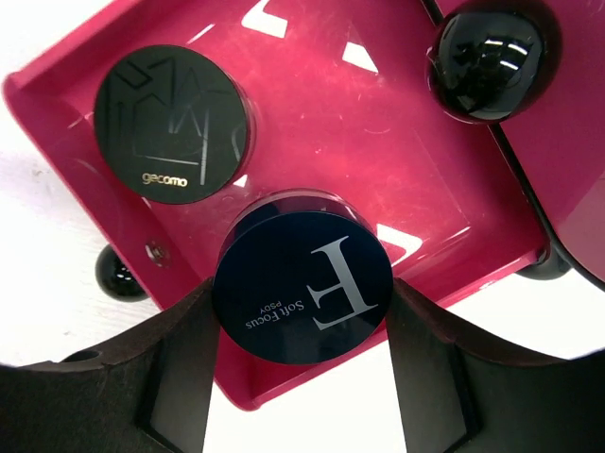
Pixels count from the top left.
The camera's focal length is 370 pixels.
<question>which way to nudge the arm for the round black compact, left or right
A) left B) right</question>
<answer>A</answer>
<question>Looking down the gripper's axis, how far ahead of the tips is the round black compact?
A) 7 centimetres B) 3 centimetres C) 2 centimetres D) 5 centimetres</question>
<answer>D</answer>
